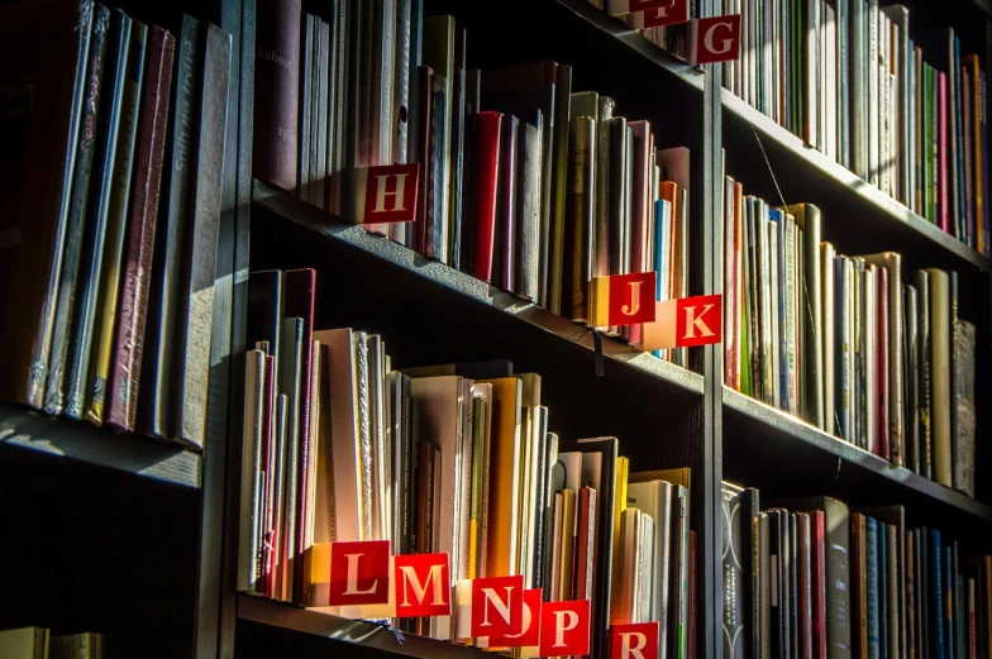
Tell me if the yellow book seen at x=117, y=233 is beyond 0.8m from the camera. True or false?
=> true
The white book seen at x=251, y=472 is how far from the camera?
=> about 1.94m
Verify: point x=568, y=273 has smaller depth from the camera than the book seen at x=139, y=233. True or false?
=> false
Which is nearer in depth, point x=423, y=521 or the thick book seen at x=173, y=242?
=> the thick book seen at x=173, y=242
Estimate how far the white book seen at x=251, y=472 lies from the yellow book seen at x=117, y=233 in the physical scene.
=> about 0.23m
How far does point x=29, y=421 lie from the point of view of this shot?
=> about 1.75m
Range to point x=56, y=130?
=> about 1.80m
